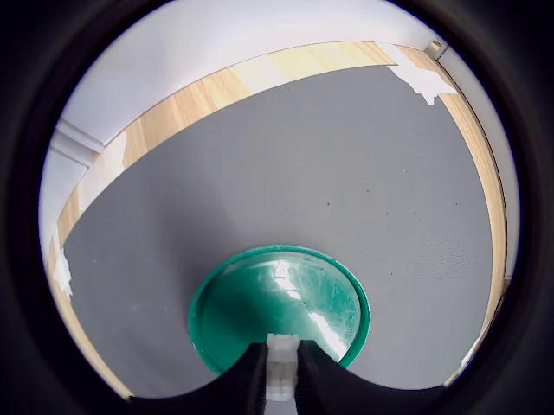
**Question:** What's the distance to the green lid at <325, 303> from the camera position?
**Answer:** Approximately 101 mm.

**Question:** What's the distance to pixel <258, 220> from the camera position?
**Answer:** Approximately 108 mm.

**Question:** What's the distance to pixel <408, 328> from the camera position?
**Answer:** Approximately 104 mm.

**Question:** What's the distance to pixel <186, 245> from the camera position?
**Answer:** Approximately 106 mm.

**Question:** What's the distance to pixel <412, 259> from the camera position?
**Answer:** Approximately 109 mm.

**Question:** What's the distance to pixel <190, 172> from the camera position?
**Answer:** Approximately 110 mm.

